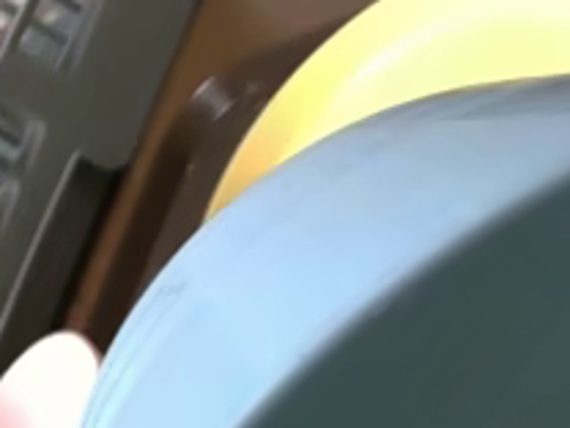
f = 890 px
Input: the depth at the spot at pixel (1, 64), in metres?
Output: 0.503 metres
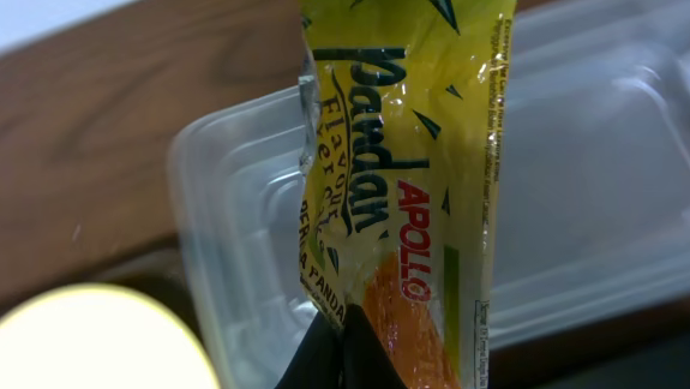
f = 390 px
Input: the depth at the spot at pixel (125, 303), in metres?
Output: 0.246 metres
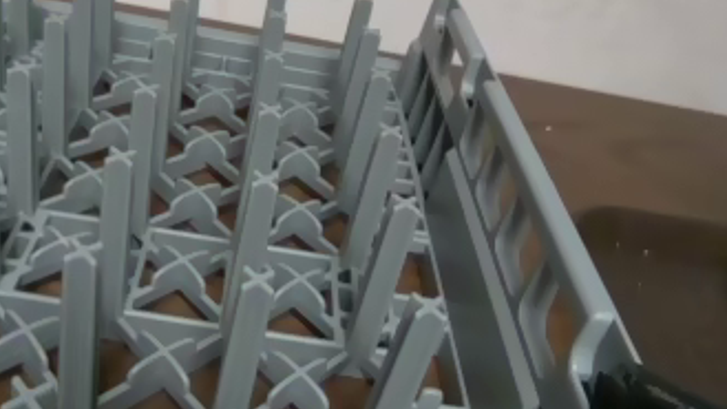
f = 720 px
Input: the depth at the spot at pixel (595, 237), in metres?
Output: 0.448 metres
